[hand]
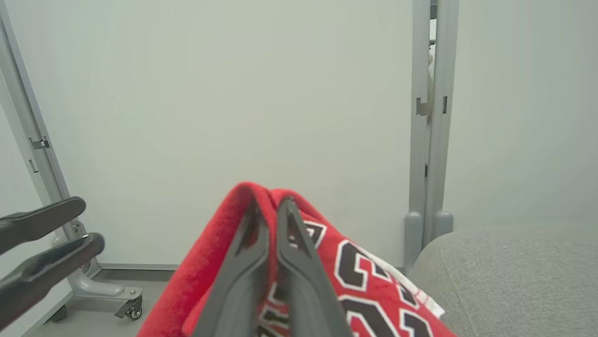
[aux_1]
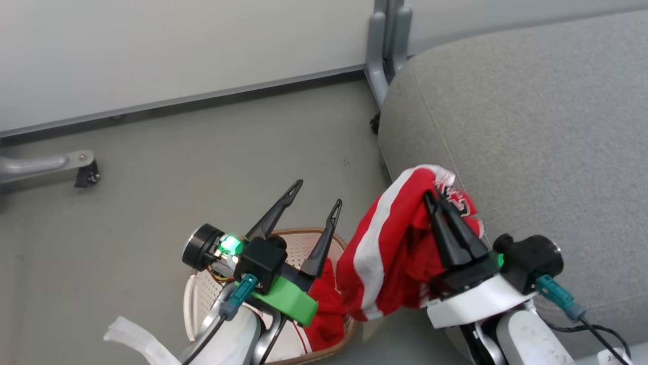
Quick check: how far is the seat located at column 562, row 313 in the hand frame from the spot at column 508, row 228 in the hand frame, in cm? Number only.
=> 18.3
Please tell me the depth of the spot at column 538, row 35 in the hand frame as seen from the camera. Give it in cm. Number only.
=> 65.0
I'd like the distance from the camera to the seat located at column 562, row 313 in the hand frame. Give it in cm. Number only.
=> 32.2
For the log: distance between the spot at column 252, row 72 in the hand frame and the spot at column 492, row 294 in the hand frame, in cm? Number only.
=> 59.5
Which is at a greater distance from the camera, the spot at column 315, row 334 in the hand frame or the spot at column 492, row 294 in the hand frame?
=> spot at column 492, row 294 in the hand frame
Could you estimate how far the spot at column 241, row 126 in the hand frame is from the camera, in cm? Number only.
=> 76.8
